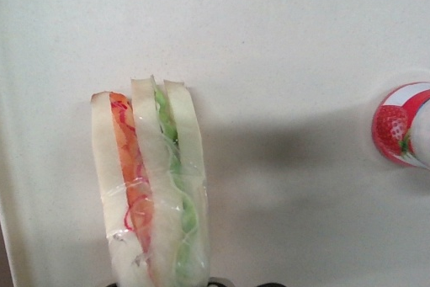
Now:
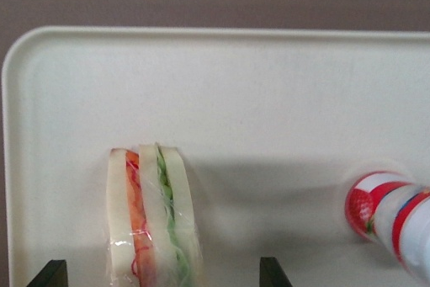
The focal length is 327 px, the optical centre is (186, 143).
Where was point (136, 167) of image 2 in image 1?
[125, 107]
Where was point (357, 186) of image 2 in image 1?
[385, 102]
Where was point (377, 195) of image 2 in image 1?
[411, 107]
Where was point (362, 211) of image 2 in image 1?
[394, 129]
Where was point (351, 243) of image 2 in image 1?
[381, 171]
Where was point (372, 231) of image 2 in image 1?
[408, 150]
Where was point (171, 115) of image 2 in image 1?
[160, 43]
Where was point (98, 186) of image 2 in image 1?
[88, 134]
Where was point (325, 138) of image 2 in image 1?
[343, 51]
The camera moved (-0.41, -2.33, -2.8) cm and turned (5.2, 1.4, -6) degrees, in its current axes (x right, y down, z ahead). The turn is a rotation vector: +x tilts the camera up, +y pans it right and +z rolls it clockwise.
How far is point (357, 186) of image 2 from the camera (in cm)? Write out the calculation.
Same point in image 1: (385, 102)
Lens distortion: small
Without the rotation = (385, 102) rotated by (-5.2, -1.4, 6) degrees = (375, 152)
Disparity in y = 152 - 186 = -34 px
Pixels from centre = 152 - 143 = 9 px
Depth = (focal length * move down - pixels from centre * move ahead) / disparity = (327 * (-2.33) - 9 * (-2.8)) / (-34) = (-761.91 - (-25.2)) / (-34) = -736.71 / (-34) = 21.7 cm
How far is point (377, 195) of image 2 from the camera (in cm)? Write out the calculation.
Same point in image 1: (411, 107)
Lens distortion: small
Without the rotation = (411, 107) rotated by (-5.2, -1.4, 6) degrees = (400, 160)
Disparity in y = 160 - 195 = -35 px
Pixels from centre = 160 - 143 = 17 px
Depth = (focal length * move down - pixels from centre * move ahead) / disparity = (327 * (-2.33) - 17 * (-2.8)) / (-35) = (-761.91 - (-47.6)) / (-35) = -714.31 / (-35) = 20.4 cm
